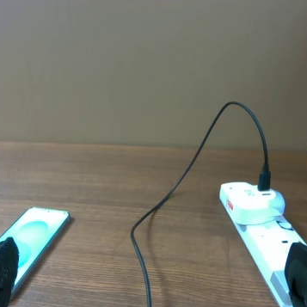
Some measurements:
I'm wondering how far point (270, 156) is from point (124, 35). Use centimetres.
39.4
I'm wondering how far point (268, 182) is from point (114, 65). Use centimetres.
38.7
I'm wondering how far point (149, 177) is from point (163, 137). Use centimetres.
15.2
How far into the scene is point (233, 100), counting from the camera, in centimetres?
59.1
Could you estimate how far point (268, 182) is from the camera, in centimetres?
36.2
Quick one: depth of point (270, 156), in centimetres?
59.6
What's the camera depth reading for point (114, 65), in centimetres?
58.1
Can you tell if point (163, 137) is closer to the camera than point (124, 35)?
no
